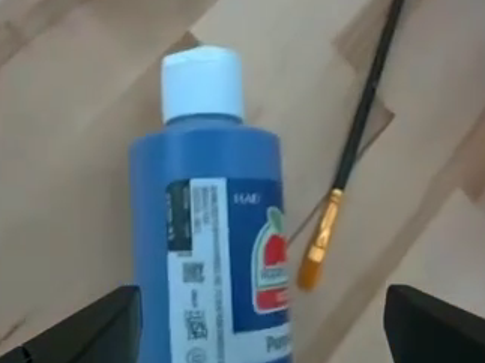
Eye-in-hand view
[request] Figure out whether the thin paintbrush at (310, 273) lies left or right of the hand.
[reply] Right, judging by the image.
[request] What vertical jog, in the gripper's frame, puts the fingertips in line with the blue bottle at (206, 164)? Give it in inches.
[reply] The gripper should go 0.9 inches up.
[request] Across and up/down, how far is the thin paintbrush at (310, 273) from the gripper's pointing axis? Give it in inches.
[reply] Go 1.0 inches right and 1.2 inches down.
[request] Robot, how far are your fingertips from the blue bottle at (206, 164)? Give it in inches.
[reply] Around 1.8 inches to the blue bottle at (206, 164).
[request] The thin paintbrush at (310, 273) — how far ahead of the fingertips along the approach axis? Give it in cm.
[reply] 7.8 centimetres forward.
